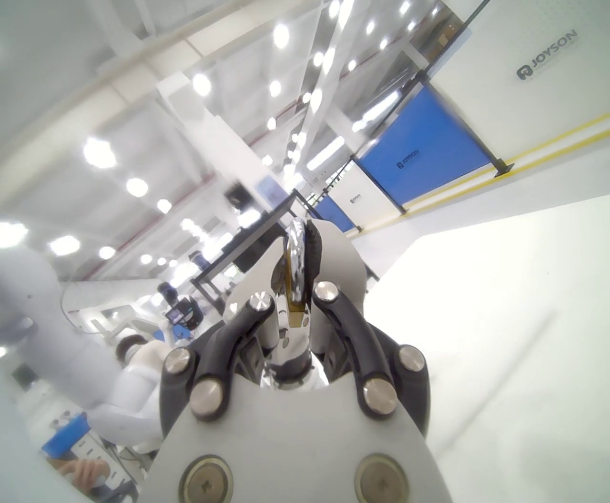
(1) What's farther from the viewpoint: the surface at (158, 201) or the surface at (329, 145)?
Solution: the surface at (329, 145)
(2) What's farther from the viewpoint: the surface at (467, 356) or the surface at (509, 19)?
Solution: the surface at (509, 19)
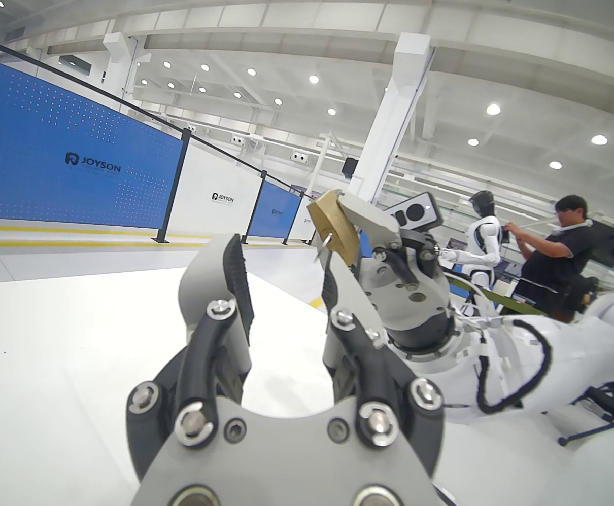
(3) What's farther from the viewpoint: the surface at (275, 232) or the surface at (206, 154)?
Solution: the surface at (275, 232)
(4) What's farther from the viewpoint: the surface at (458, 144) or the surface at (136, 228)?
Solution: the surface at (458, 144)
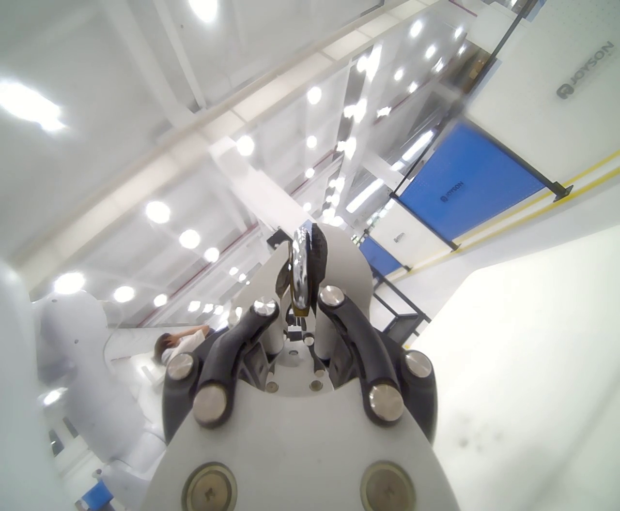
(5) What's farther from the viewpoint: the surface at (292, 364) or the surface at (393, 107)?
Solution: the surface at (393, 107)
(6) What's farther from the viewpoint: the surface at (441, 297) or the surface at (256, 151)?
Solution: the surface at (256, 151)
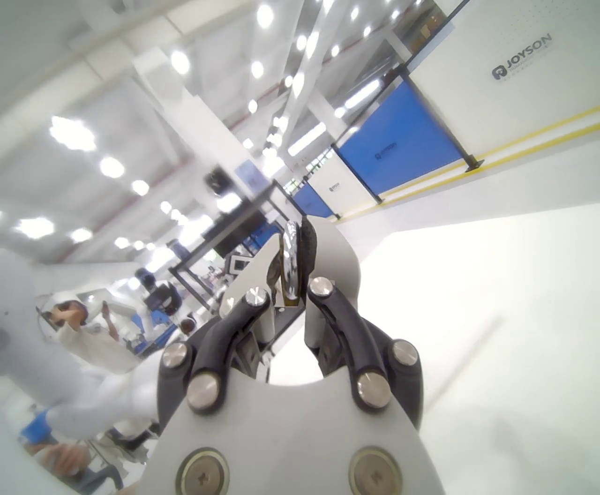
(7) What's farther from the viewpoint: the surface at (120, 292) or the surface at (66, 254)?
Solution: the surface at (120, 292)
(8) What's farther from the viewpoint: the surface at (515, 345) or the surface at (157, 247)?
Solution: the surface at (157, 247)
